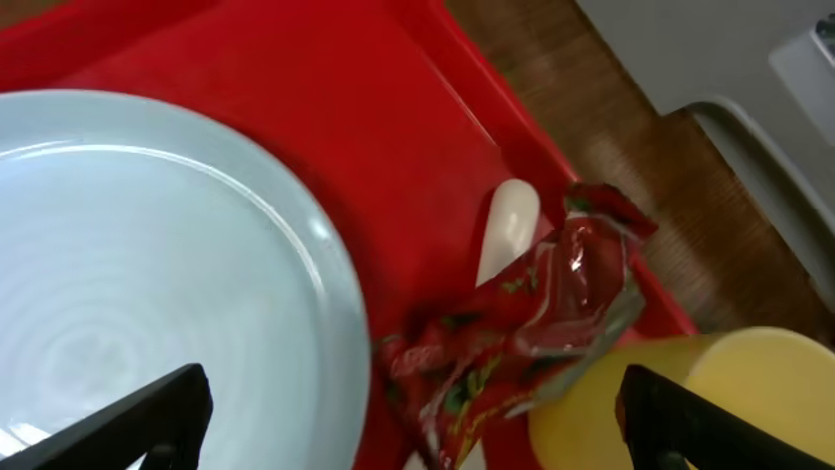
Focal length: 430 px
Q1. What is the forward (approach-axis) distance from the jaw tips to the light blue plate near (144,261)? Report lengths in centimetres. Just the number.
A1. 6.3

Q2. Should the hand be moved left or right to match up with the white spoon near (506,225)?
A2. right

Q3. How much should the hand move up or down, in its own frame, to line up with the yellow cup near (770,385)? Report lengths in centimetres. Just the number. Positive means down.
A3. 2.7

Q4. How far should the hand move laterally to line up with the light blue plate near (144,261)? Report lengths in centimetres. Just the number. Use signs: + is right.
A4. -10.0

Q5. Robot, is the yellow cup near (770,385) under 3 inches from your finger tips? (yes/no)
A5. No.

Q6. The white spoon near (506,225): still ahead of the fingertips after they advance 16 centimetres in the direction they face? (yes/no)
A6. No.

